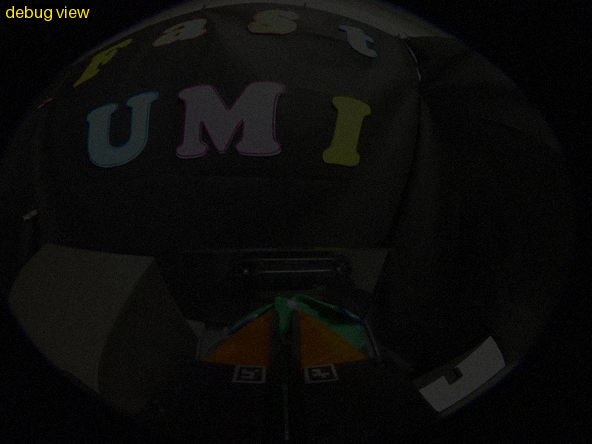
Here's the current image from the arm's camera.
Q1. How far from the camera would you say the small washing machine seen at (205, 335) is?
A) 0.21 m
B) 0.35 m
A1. B

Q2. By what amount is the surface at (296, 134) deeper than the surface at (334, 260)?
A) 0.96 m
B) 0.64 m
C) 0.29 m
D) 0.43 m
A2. C

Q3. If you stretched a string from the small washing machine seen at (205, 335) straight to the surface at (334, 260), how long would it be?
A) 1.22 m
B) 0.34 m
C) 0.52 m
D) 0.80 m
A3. B

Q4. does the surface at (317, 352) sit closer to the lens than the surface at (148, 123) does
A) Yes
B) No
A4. A

